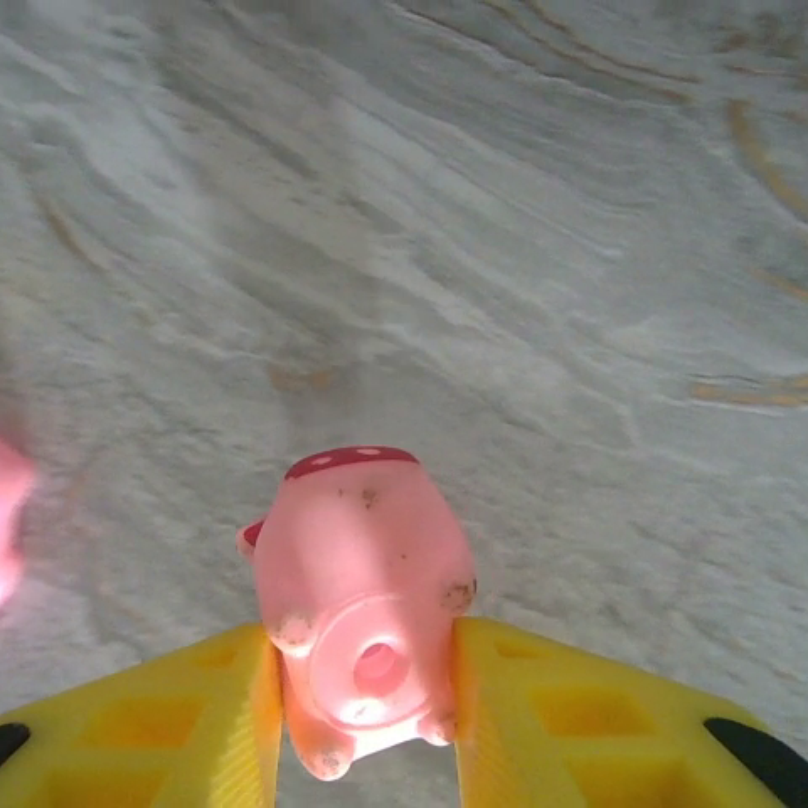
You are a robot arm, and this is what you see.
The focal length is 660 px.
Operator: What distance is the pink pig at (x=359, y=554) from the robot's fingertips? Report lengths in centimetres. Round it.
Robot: 2 centimetres
